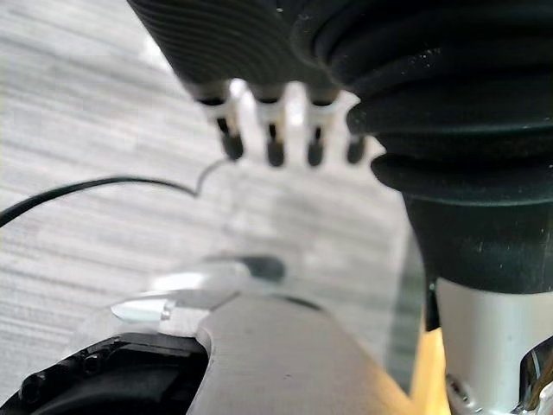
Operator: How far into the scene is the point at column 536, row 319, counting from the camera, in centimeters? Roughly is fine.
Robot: 6 centimeters
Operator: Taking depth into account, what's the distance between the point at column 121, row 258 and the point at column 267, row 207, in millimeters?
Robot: 314 millimeters
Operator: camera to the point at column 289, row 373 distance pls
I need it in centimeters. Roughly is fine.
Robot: 9 centimeters
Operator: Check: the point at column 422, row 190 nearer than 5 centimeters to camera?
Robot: no
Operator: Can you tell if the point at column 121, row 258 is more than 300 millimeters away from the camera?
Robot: yes
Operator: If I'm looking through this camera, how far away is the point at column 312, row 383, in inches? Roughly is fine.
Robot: 3 inches
